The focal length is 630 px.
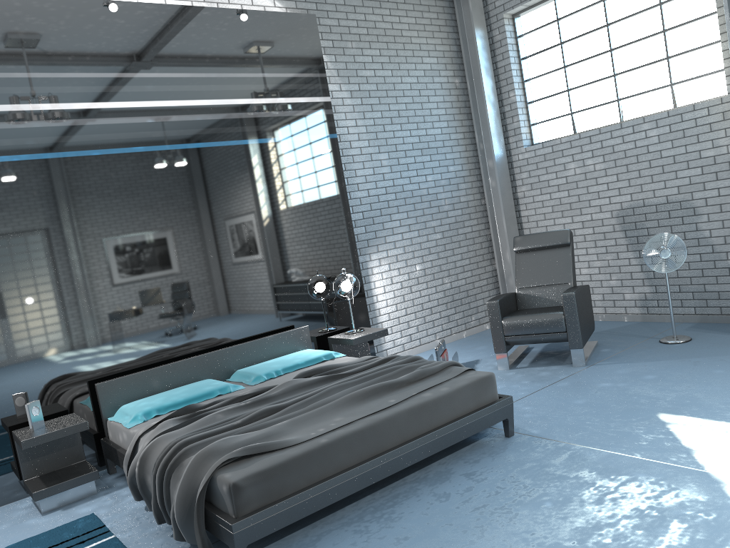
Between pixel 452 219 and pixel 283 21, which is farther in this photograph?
pixel 452 219

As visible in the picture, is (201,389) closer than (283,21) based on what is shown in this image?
Yes

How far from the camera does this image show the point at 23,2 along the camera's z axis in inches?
178

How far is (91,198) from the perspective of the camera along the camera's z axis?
4740 millimetres

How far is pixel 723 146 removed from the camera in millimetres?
5521

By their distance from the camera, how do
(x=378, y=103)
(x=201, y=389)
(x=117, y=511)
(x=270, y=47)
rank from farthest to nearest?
(x=378, y=103) → (x=270, y=47) → (x=201, y=389) → (x=117, y=511)

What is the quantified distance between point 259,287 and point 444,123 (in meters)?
3.05

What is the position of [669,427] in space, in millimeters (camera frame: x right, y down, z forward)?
(1758, 888, 3655)

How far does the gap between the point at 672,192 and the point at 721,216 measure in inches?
19.2

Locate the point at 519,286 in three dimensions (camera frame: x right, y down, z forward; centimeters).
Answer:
(145, 12, 592)

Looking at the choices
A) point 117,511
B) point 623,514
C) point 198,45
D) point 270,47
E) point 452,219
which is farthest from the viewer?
point 452,219

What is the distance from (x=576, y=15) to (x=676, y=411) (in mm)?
4469

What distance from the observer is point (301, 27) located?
5.91 metres

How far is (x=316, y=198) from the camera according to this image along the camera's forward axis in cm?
592

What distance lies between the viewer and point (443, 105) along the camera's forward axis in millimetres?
7163

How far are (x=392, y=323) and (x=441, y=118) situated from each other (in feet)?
7.90

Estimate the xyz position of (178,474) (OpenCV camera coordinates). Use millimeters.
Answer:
(-954, 1023, 3235)

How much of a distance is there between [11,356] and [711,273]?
5839 mm

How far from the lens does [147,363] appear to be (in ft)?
16.2

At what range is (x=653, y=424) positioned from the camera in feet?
12.3

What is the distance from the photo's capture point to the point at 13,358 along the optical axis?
14.4 feet

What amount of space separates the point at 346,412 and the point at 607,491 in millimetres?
1409

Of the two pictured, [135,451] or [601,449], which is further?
[135,451]
